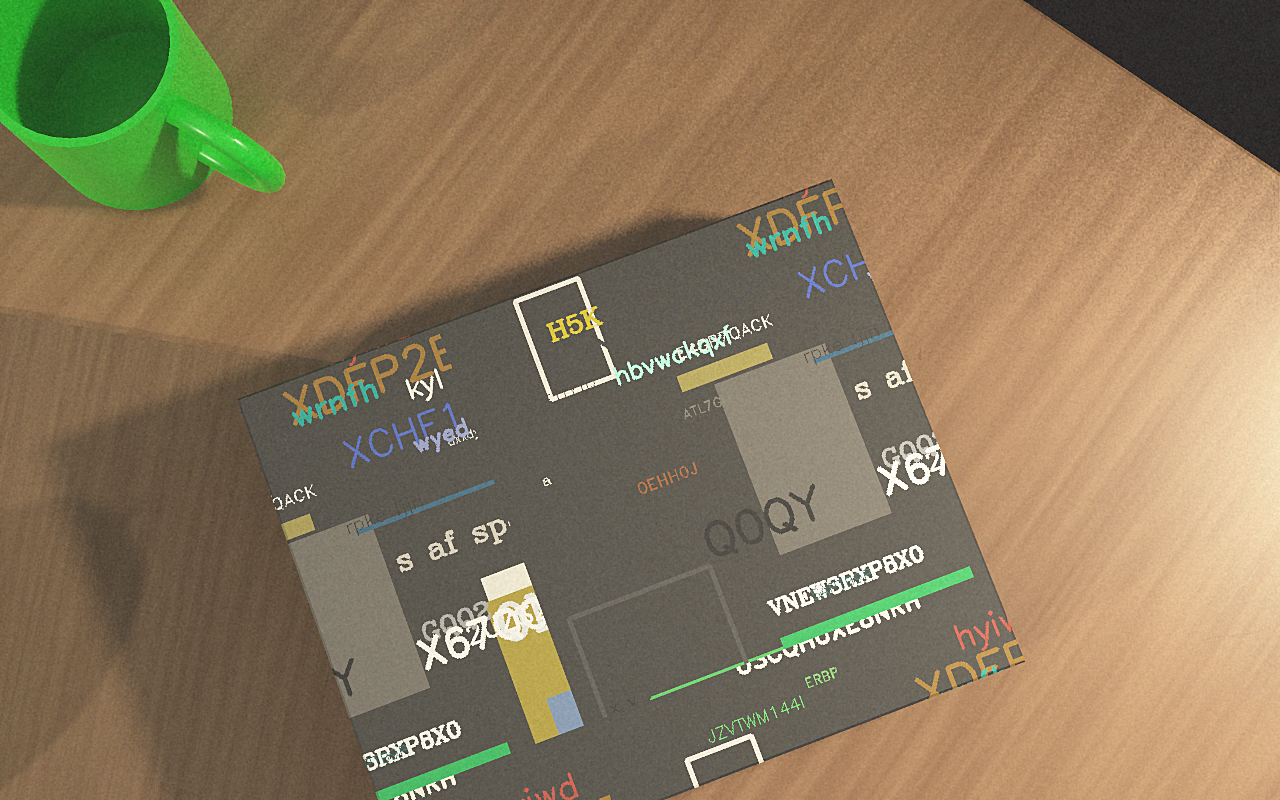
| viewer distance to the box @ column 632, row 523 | 67.9 centimeters |
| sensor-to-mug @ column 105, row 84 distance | 76.3 centimeters |
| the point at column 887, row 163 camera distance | 76.1 centimeters |
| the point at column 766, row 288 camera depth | 69.0 centimeters |
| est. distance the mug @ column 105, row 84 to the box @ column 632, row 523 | 26.1 centimeters |
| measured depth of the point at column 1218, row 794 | 72.8 centimeters |
